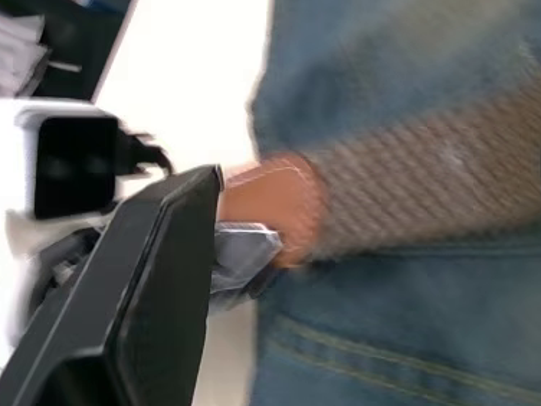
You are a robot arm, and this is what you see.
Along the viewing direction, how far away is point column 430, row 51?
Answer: 0.224 metres
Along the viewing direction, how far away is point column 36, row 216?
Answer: 0.220 metres
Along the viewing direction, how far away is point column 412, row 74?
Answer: 0.227 metres
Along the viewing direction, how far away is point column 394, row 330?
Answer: 0.188 metres
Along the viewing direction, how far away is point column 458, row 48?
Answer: 0.211 metres
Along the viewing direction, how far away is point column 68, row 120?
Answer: 0.218 metres
